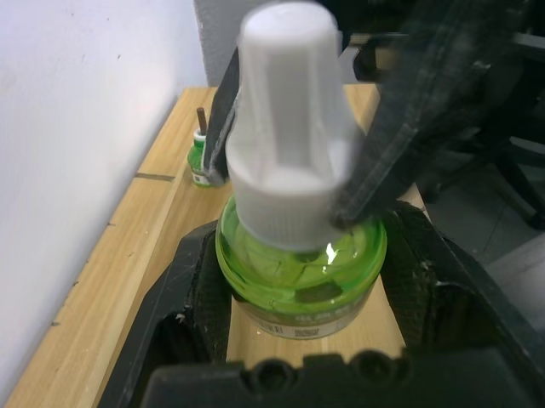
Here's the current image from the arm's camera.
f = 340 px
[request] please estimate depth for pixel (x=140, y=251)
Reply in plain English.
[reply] Estimated at 30.2 cm.
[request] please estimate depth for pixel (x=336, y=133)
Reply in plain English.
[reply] Estimated at 6.0 cm.
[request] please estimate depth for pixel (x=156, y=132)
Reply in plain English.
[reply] Estimated at 46.7 cm.
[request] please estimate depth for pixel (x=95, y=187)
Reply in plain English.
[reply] Estimated at 33.7 cm.
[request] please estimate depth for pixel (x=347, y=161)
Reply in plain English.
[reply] Estimated at 6.1 cm.
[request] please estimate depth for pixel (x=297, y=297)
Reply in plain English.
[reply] Estimated at 7.1 cm.
